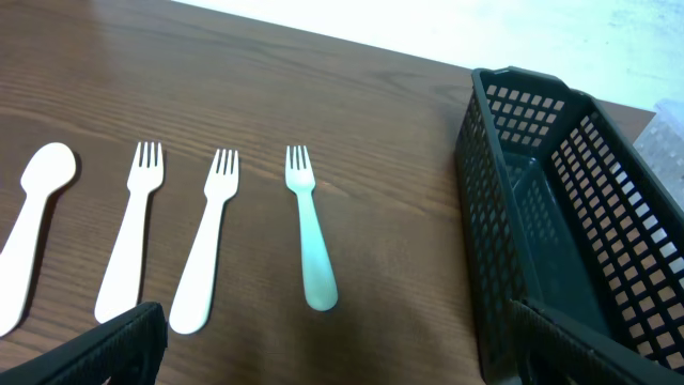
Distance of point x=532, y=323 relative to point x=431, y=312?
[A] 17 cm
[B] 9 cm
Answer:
A
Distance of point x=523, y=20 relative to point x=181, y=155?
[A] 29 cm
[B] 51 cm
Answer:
B
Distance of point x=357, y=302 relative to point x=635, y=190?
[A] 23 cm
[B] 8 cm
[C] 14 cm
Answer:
A
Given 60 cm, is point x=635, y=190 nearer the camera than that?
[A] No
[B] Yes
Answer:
B
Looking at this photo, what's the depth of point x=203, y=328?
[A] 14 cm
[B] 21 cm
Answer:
B
